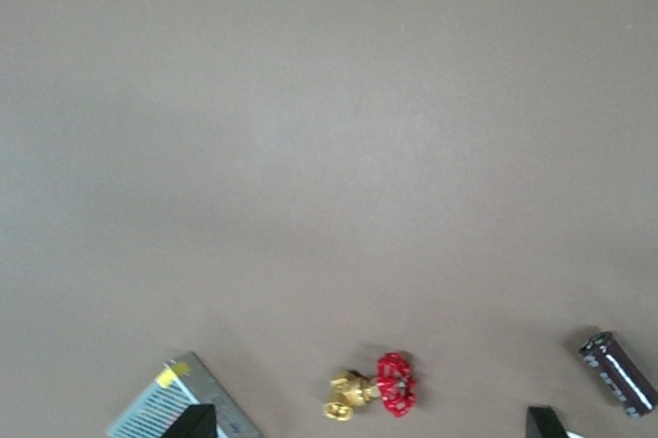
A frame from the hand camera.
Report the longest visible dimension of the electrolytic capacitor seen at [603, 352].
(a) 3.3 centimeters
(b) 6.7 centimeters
(b) 6.7 centimeters
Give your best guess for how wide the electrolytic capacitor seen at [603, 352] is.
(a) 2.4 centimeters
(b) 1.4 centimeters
(a) 2.4 centimeters
